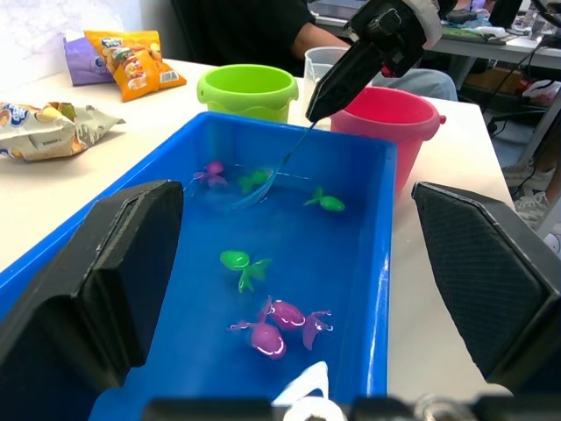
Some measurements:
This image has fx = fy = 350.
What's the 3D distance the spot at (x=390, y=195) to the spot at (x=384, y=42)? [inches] 4.6 inches
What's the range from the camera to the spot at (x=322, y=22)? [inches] 44.5 inches
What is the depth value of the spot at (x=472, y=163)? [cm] 44.7 centimeters
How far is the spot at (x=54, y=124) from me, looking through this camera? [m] 0.372 meters
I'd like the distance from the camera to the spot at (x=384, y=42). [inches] 10.2 inches
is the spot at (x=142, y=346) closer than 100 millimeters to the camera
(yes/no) yes
